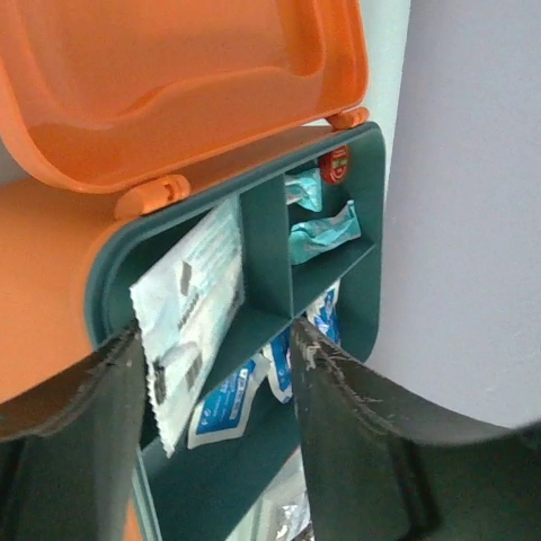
Which direction, right or left, gets the medicine kit at (158, 98) over to the packet at (317, 236)?
right
Judging by the image, which way, down or up, should the packet at (317, 236) go to reach the medicine kit at (158, 98)?
up
do the fingertips undershoot the medicine kit at (158, 98) when the gripper goes 4 cm forward?
yes
quick depth q: does the medicine kit at (158, 98) need to go farther from the cam or closer to the cam to get to the packet at (317, 236)?
farther
